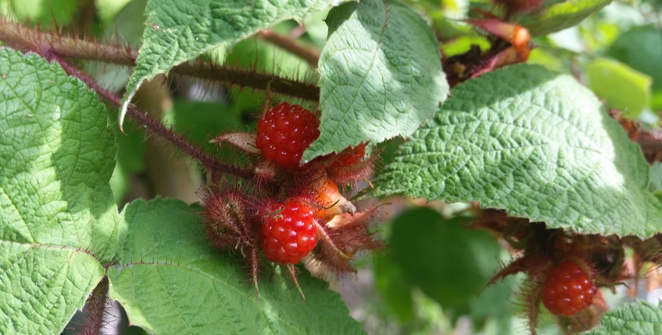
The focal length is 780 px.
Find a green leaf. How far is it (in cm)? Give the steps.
Location: (442, 255)
Opposite edges: (393, 225), (485, 283)
Size in the image = sqrt((485 - 393)^2 + (283 - 225)^2) = 109 px
Real size: about 4.3 cm
Distance from the camera = focal length * real size / size in the image = 780 * 4.3 / 109 = 30.8 cm
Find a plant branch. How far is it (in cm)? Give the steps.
Location: (156, 126)
Opposite edges: (47, 58), (251, 176)
Size in the image = sqrt((251 - 47)^2 + (176 - 58)^2) = 236 px
Real size: about 5.3 cm
Distance from the camera = focal length * real size / size in the image = 780 * 5.3 / 236 = 17.5 cm
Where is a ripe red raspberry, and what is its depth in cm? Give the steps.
Location: (286, 134)
Opposite edges: (271, 159), (302, 107)
Size in the image = sqrt((302 - 271)^2 + (159 - 107)^2) = 61 px
Real size: about 1.3 cm
Distance from the camera = focal length * real size / size in the image = 780 * 1.3 / 61 = 16.6 cm
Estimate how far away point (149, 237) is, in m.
0.170
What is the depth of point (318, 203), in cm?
16.5
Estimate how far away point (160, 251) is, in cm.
16.8
